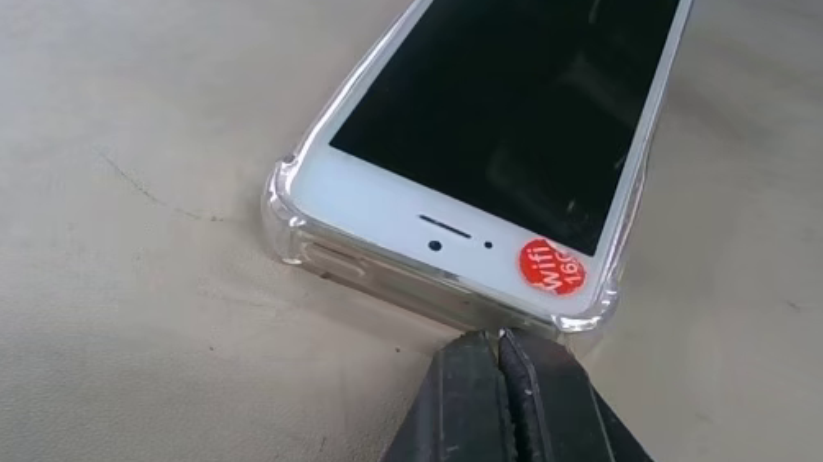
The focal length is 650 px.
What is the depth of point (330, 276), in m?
0.108
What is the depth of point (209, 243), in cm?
10.8
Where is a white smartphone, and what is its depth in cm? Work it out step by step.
Location: (477, 153)
Edge pixels: (374, 49), (647, 153)
Span in pixels = √((647 − 374)² + (153 − 49)²) = 292 px
Actual span ≈ 5.6 cm
Depth = focal length × actual span ÷ span in pixels = 650 × 5.6 ÷ 292 = 12.5 cm
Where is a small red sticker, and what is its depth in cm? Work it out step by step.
Location: (551, 269)
Edge pixels: (522, 252), (580, 287)
Span in pixels = √((580 − 522)² + (287 − 252)²) = 68 px
Actual span ≈ 1.1 cm
Depth = focal length × actual span ÷ span in pixels = 650 × 1.1 ÷ 68 = 10.5 cm
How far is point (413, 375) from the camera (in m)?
0.104
